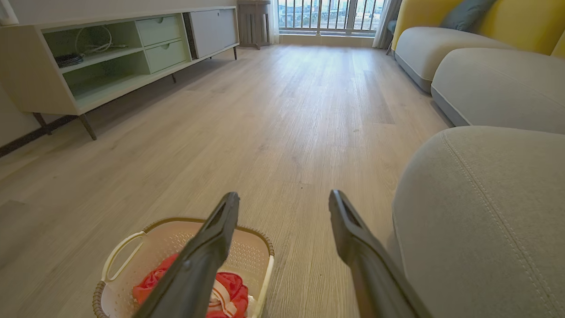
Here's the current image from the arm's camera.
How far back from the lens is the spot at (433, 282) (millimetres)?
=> 336 millimetres
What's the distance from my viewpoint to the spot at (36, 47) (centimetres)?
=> 85.6 centimetres
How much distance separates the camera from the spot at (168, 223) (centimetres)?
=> 50.5 centimetres
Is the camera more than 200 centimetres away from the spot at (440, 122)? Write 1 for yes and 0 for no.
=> 0
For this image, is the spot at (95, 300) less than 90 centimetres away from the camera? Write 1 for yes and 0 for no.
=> 1
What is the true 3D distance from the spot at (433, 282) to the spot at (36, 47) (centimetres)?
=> 146.2 centimetres
